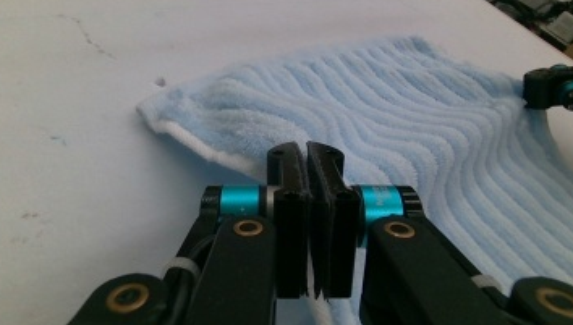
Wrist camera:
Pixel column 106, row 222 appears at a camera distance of 12.3 centimeters.
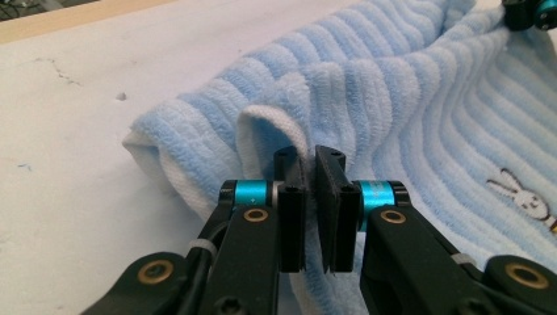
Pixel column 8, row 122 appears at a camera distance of 15.0 centimeters.
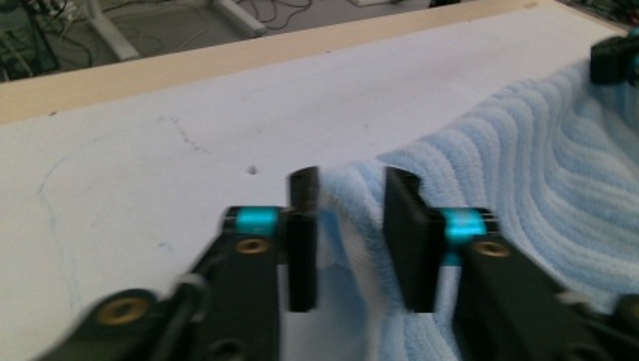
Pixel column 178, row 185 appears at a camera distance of 16.8 centimeters.
